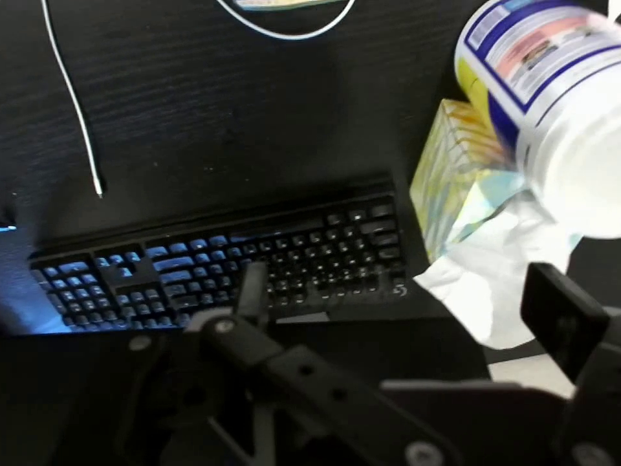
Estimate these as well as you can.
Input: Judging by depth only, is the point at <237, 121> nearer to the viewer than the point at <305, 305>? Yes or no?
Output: yes
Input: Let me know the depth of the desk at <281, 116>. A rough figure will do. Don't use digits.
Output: forty-seven centimetres
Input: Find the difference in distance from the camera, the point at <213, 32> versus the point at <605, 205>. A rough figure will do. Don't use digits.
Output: fourteen centimetres
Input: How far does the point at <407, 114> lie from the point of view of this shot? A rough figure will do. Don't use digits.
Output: forty-seven centimetres
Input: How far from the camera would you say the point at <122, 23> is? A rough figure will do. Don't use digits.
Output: forty-one centimetres
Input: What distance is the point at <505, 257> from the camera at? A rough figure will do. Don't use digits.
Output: thirty-four centimetres
